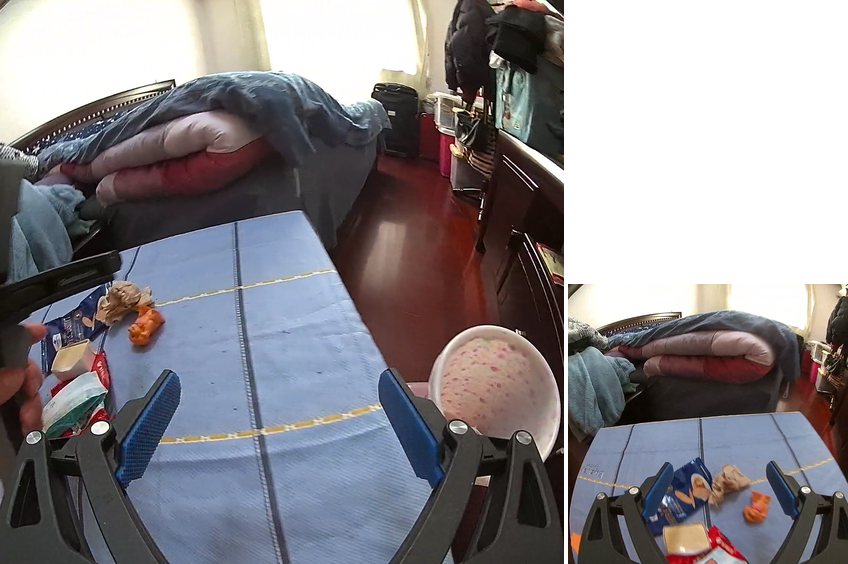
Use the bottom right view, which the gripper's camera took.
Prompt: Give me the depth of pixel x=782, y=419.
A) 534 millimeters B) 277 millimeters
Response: B) 277 millimeters

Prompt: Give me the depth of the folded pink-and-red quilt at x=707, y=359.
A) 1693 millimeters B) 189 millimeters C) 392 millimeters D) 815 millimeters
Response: C) 392 millimeters

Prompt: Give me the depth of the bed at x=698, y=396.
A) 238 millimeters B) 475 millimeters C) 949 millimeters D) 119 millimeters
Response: B) 475 millimeters

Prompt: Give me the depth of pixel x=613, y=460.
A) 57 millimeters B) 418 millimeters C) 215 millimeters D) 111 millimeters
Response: C) 215 millimeters

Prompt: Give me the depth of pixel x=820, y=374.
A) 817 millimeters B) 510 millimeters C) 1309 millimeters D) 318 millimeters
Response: C) 1309 millimeters

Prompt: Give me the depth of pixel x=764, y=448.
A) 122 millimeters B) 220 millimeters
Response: B) 220 millimeters

